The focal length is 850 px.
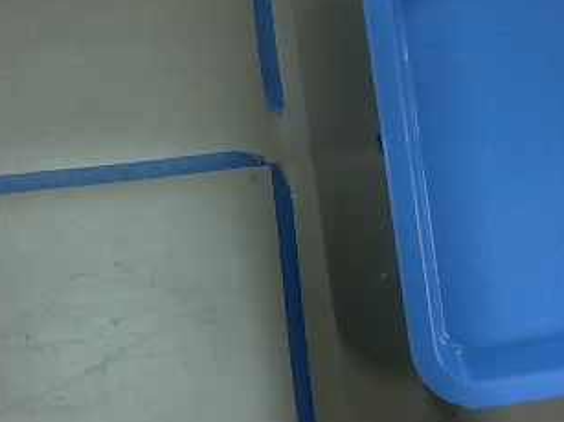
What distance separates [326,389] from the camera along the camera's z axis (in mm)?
501

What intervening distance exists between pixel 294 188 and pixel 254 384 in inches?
4.56

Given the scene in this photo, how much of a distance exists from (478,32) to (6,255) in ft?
0.959

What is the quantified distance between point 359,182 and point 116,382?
0.179 meters

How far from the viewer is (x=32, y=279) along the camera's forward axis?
0.484 metres

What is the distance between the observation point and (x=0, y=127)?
470 mm

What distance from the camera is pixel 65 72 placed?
0.466 m

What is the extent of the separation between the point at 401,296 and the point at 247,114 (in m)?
0.136

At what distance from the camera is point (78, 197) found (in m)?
0.477

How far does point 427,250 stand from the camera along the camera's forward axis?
48.2 cm

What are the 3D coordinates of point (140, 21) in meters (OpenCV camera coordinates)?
(-0.078, -0.105, 0.463)

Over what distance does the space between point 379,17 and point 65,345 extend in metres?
0.253

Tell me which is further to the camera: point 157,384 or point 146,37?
point 157,384

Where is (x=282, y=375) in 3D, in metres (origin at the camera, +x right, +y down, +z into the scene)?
(0.000, 0.094, 0.498)

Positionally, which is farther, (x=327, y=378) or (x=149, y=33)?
(x=327, y=378)

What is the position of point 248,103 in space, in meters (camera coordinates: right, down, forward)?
(-0.018, -0.060, 0.472)

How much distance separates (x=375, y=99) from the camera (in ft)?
1.556

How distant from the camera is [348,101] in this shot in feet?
1.556

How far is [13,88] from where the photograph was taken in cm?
46.6

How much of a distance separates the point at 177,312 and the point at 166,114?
113mm
